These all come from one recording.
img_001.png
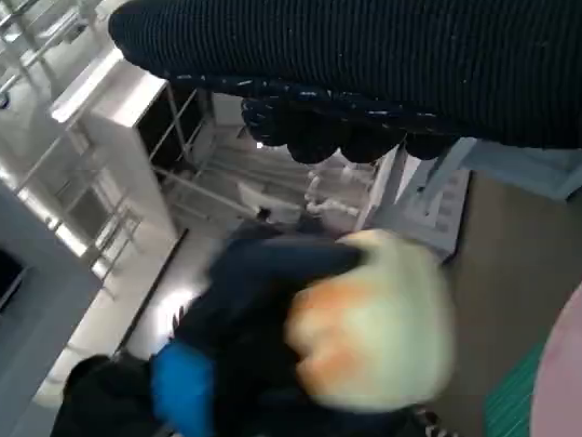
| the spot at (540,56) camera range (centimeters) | 6.6 |
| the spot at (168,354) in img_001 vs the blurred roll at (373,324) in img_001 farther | spot at (168,354) in img_001 |
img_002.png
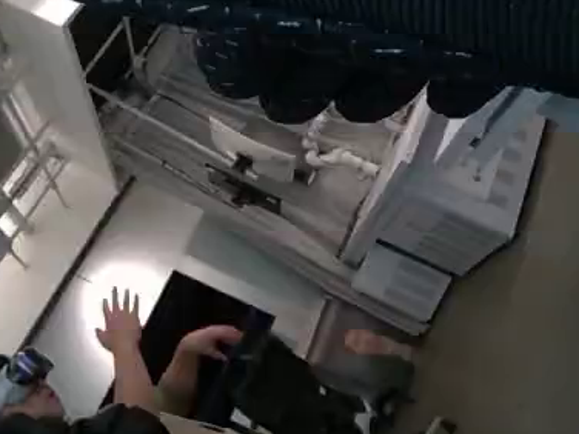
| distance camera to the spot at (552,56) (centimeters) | 7.3 |
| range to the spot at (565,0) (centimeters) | 6.9 |
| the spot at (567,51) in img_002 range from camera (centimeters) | 7.2 |
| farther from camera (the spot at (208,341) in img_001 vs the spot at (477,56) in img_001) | spot at (208,341) in img_001 |
